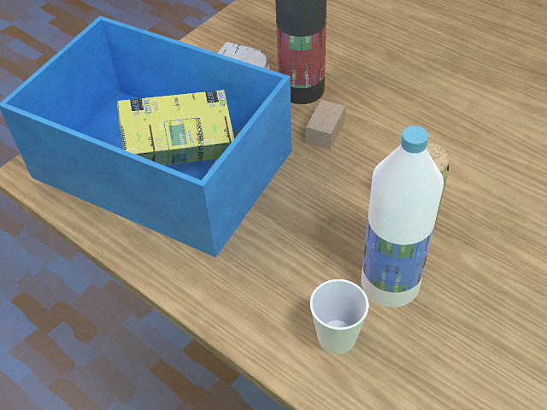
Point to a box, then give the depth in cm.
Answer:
[325, 124], 120.2 cm

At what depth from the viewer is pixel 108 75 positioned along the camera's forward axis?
4.207 ft

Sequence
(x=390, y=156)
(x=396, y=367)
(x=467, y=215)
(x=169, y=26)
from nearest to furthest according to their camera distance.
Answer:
(x=390, y=156), (x=396, y=367), (x=467, y=215), (x=169, y=26)

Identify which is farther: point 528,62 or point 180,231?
point 528,62

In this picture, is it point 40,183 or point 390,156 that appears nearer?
point 390,156

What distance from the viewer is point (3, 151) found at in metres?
2.22

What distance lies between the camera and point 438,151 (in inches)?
39.54

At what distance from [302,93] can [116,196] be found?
0.41m

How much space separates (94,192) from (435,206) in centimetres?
56.5

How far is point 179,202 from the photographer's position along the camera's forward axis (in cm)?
101.2

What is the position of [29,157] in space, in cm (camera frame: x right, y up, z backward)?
(-40.9, 8.0, -115.0)

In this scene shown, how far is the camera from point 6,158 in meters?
2.20

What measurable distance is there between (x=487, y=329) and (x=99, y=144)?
622mm

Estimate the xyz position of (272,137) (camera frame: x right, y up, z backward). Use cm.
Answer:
(-0.2, 11.0, -111.2)

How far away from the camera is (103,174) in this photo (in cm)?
106.4

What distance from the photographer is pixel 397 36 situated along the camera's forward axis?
1420mm

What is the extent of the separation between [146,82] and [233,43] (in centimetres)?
21.0

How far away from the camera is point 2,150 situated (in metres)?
2.22
